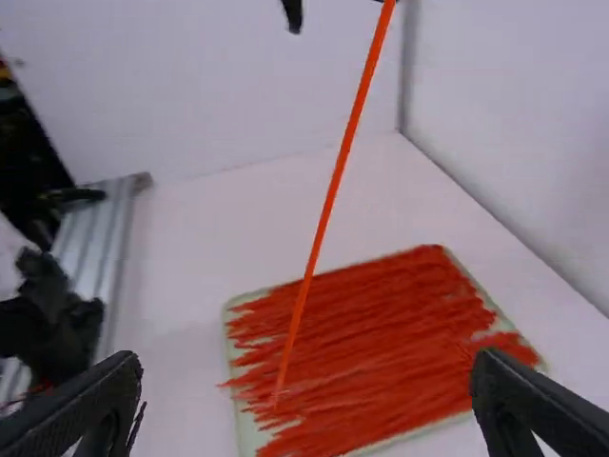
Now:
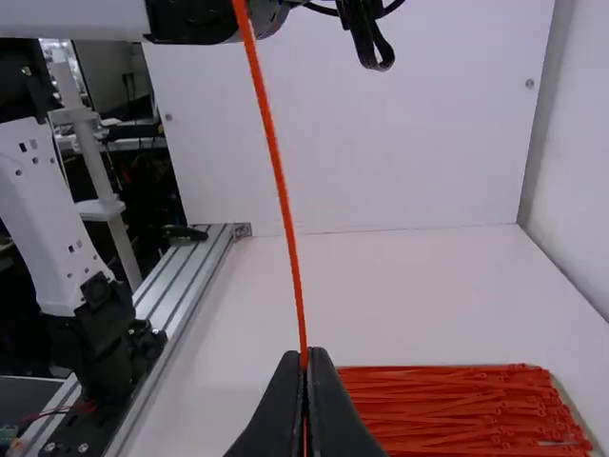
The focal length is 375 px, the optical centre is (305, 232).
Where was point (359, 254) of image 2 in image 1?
[268, 182]
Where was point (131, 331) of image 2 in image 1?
[66, 306]
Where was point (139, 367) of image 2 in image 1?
[84, 336]
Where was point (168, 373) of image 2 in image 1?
[117, 335]
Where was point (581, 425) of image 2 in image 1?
[468, 276]
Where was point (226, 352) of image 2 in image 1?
[170, 300]
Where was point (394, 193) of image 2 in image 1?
[289, 118]
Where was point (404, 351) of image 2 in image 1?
[331, 258]
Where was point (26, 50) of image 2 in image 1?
moved
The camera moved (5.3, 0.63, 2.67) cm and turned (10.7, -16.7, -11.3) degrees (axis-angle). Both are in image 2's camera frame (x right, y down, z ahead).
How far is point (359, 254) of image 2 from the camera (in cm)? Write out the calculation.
Same point in image 1: (268, 182)
Lens distortion: small
Corrected for the turn = (268, 182) rotated by (-10.7, 16.7, 11.3) degrees = (382, 257)
Disparity in x = 382 − 359 = 23 px
Pixels from centre = 382 − 305 = 77 px
Depth = (focal length × move right − pixels from centre × move ahead) ÷ disparity = (375 × 5.3 − 77 × 2.67) ÷ 23 = (1987.5 − 205.59) ÷ 23 = 1781.91 ÷ 23 = 77.5 cm
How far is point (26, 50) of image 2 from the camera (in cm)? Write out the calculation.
Same point in image 1: it moved, so can't triangulate
Depth by eye ≈ 32.3 cm
